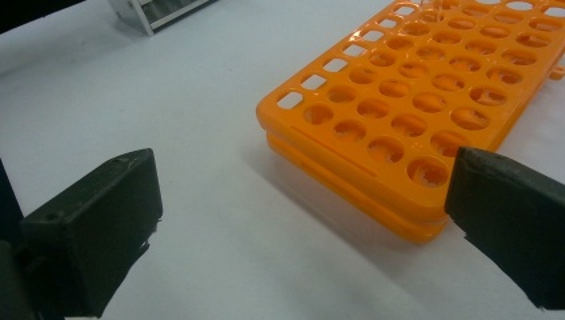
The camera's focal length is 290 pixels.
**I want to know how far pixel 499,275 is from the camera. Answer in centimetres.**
15.0 cm, roughly.

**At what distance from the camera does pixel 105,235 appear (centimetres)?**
Somewhere near 6.4 cm.

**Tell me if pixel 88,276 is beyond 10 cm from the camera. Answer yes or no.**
no

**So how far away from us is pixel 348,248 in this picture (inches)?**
About 6.6 in.

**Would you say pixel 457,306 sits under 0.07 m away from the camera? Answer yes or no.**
no

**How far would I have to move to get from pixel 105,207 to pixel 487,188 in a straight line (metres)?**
Close to 0.090 m.

